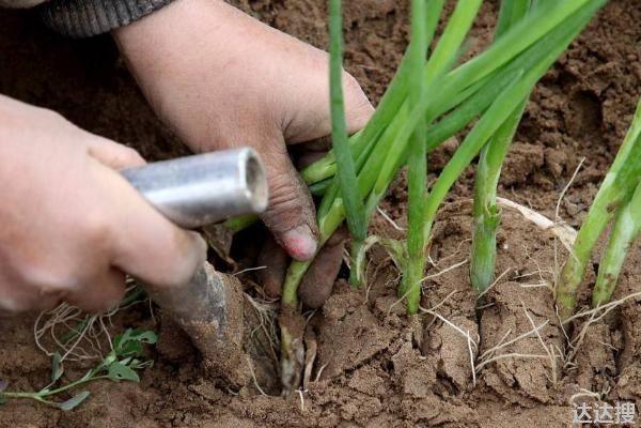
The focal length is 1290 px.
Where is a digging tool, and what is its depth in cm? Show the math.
Location: (197, 209)
Opposite edges: (199, 155), (218, 373)
Apparent size = sqrt((218 - 199)^2 + (373 - 155)^2) = 219 px
Physical size ≈ 11.3 cm
Distance from the camera = focal length * physical size / apparent size = 1290 * 11.3 / 219 = 66.6 cm
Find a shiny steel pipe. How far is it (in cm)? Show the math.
Location: (204, 186)
Opposite edges: (136, 188), (266, 184)
Apparent size = sqrt((266 - 136)^2 + (188 - 184)^2) = 130 px
Physical size ≈ 6.6 cm
Distance from the camera = focal length * physical size / apparent size = 1290 * 6.6 / 130 = 65.5 cm
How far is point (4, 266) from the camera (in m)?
0.70
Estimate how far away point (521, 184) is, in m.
0.98
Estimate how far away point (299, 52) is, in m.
0.86
